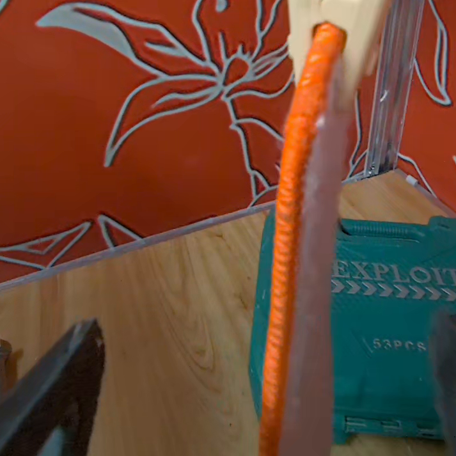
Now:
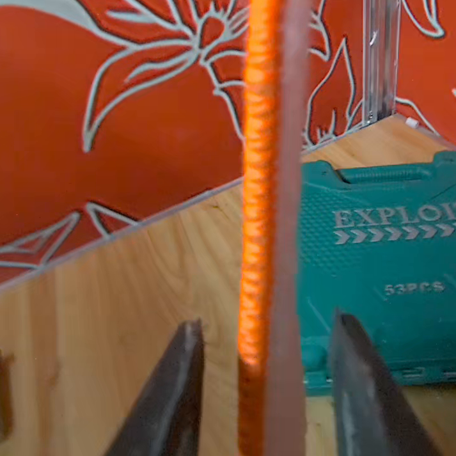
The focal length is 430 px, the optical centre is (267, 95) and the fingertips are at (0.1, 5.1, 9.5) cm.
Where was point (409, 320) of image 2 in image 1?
[392, 374]
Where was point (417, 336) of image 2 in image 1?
[398, 391]
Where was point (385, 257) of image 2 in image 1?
[376, 311]
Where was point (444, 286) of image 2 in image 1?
[427, 347]
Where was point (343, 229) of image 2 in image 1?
[339, 278]
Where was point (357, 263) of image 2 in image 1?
[349, 313]
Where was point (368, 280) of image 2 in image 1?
[358, 331]
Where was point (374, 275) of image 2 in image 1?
[364, 328]
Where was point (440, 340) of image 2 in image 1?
[418, 398]
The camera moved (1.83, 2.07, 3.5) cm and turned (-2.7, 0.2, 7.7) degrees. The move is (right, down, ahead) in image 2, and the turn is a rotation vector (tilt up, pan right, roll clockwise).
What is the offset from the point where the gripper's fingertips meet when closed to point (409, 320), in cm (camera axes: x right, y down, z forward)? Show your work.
Match in image 1: (392, 374)
Lens distortion: small, but non-square pixels can throw off triangulation
Depth by eye: about 27.8 cm
Right of the camera: about 9.2 cm
Down from the camera: about 13.6 cm
Offset = (right, down, depth) - fingertips = (9.2, 13.6, 27.8) - (0.1, 5.1, 9.5) = (9.1, 8.5, 18.3) cm
Is that point where the fingertips would close? no
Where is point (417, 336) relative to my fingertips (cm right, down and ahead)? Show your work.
Match in image 1: (398, 391)
Lens distortion: small, but non-square pixels can throw off triangulation
Depth by eye: about 27.0 cm
Right of the camera: about 9.5 cm
Down from the camera: about 14.1 cm
Offset = (right, down, depth) - fingertips = (9.5, 14.1, 27.0) - (0.1, 5.1, 9.5) = (9.4, 9.0, 17.5) cm
Is that point where the fingertips would close? no
